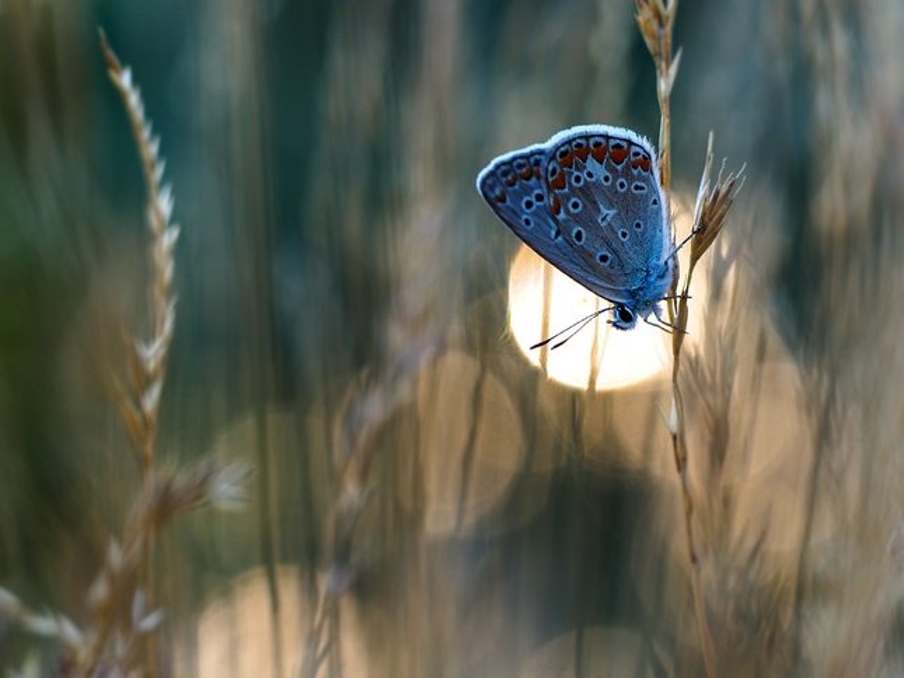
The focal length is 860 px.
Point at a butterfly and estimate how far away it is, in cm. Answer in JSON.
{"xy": [592, 215], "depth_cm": 7.1}
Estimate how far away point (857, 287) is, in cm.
7.4
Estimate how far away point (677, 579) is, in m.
0.09
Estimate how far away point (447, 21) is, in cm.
8.3
